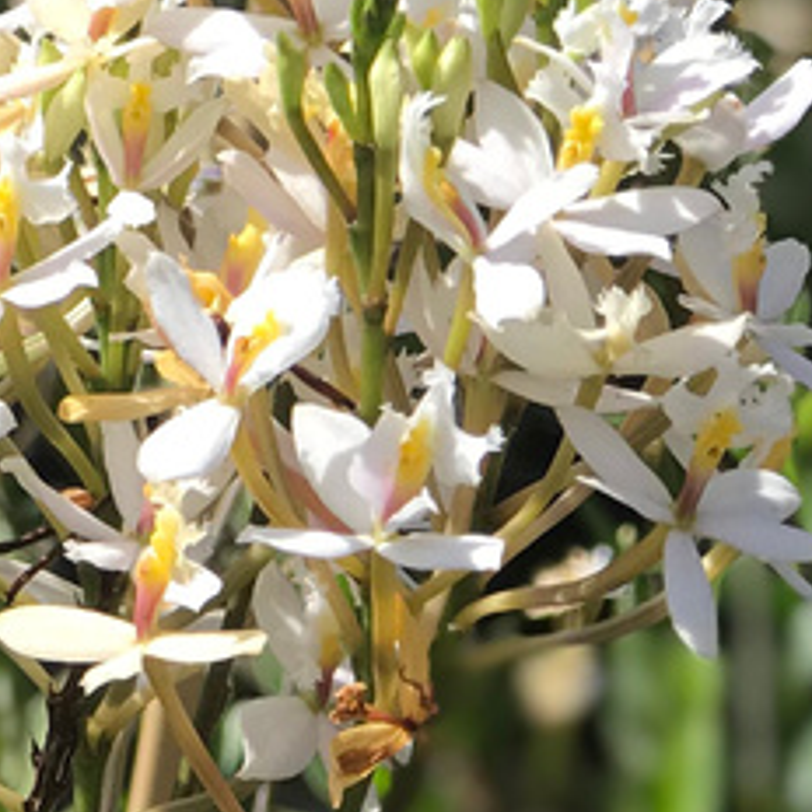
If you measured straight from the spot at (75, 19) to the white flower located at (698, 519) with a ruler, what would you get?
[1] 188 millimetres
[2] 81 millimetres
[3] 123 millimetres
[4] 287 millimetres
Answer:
[2]
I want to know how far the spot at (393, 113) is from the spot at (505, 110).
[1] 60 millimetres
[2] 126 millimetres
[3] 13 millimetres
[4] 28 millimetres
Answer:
[3]
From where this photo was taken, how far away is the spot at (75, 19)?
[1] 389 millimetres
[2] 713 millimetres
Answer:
[1]
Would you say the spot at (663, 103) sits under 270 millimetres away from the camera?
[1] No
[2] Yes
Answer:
[1]
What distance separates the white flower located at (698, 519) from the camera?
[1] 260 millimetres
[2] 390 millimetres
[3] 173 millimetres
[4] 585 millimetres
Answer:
[2]
